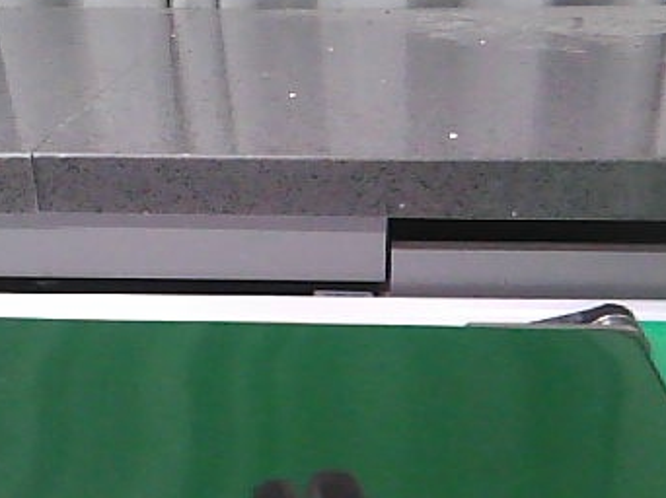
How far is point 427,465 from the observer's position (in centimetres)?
33.0

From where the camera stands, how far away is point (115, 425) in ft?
1.153

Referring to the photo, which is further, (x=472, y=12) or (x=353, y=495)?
(x=472, y=12)

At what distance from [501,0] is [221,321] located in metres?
0.844

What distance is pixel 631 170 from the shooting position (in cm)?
57.2

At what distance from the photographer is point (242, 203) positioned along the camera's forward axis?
1.930 feet

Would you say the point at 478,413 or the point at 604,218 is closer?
the point at 478,413

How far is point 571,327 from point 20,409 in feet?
0.771

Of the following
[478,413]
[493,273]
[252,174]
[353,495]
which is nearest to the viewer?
[353,495]

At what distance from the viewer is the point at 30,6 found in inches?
46.05

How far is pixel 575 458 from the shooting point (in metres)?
0.334

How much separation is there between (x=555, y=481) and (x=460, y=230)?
304 mm

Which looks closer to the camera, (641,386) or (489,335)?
(641,386)

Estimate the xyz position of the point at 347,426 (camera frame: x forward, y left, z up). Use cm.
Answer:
(35.1, -0.5, -6.6)

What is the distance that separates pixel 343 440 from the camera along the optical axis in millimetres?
343

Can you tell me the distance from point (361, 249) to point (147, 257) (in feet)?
0.455

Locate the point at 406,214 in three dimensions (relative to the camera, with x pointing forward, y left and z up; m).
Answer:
(0.588, -0.044, 0.021)

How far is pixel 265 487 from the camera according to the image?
0.351ft

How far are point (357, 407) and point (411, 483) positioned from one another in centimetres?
5.1

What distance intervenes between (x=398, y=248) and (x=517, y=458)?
0.292 meters

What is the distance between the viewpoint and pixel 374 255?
0.615 metres

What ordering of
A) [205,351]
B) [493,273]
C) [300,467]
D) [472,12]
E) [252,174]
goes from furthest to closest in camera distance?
[472,12] > [493,273] > [252,174] > [205,351] > [300,467]

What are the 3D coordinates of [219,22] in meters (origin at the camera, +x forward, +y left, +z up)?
(1.039, 0.123, 0.243)
